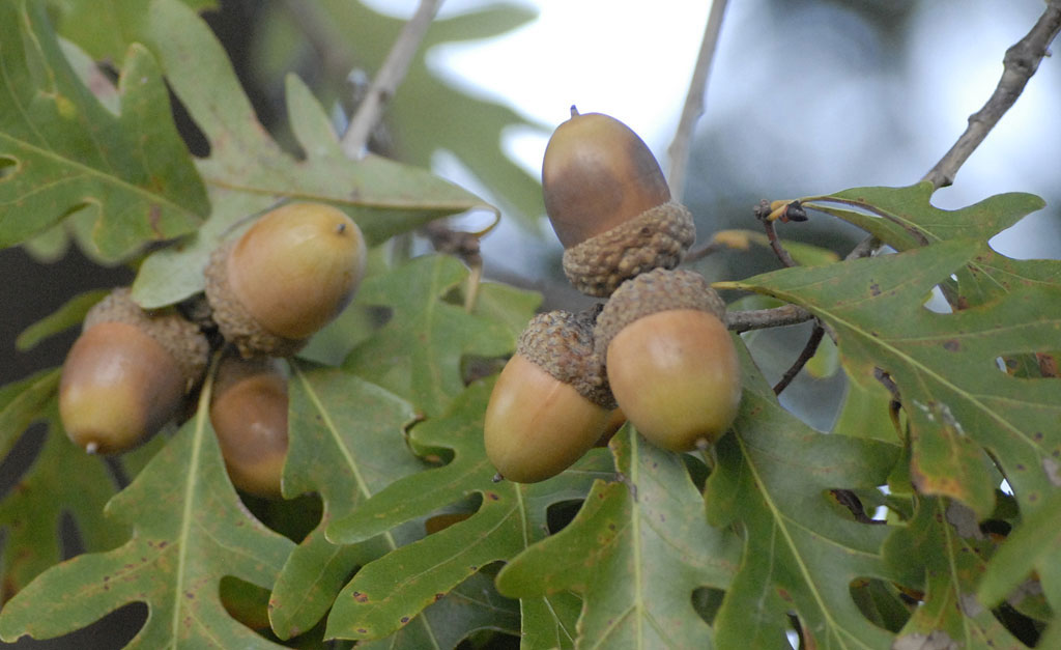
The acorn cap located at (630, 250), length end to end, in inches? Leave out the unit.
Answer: 0.7
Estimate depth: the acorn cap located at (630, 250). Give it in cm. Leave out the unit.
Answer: 17.9
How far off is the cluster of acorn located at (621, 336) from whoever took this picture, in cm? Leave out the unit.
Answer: 16.7
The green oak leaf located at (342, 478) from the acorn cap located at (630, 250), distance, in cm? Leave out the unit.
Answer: 5.6
